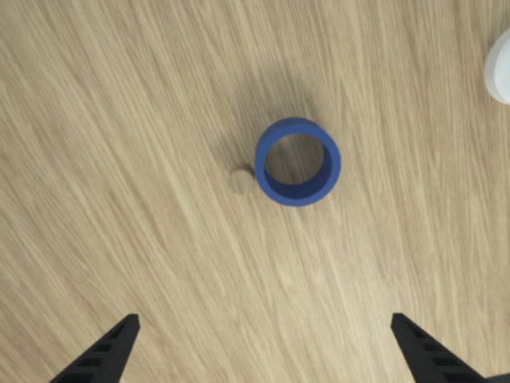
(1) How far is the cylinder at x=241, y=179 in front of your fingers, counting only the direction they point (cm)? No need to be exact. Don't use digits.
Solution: twenty-six centimetres
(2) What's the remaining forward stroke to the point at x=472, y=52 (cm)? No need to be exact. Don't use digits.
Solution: twenty-nine centimetres
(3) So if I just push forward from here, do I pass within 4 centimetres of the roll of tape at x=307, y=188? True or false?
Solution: false
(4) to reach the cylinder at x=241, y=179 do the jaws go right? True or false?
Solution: false
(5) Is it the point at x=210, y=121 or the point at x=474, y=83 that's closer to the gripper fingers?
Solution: the point at x=210, y=121
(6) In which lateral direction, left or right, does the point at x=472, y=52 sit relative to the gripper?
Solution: right
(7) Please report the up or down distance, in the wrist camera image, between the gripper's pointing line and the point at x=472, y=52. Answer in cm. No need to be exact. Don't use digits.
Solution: up: eleven centimetres
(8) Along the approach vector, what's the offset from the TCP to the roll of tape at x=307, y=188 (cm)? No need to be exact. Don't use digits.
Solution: twenty-seven centimetres
